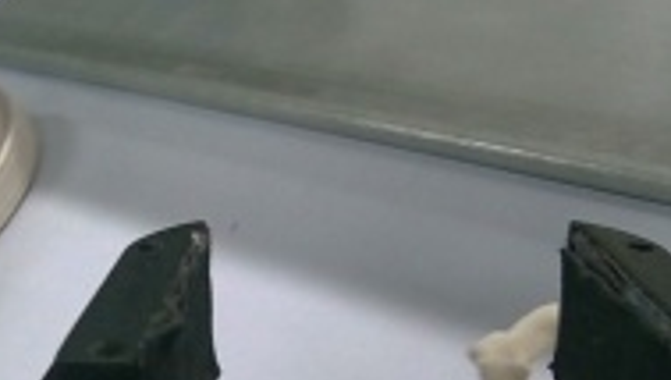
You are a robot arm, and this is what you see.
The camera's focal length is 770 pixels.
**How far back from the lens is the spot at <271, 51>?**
32.6 cm

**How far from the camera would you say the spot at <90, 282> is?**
24.9 cm

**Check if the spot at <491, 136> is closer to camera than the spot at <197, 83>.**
Yes

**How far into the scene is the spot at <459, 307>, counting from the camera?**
21.3 cm

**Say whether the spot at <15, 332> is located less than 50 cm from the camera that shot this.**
Yes

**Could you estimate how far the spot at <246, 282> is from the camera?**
23.5 cm

